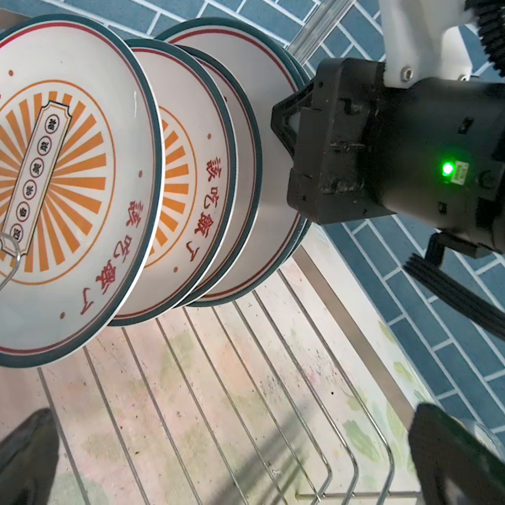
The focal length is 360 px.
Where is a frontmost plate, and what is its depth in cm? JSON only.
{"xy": [51, 98], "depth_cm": 21.8}
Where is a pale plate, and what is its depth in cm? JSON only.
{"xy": [199, 194], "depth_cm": 22.7}
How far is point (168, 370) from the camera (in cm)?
29.6
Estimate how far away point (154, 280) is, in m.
0.22
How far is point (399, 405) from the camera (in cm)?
27.2
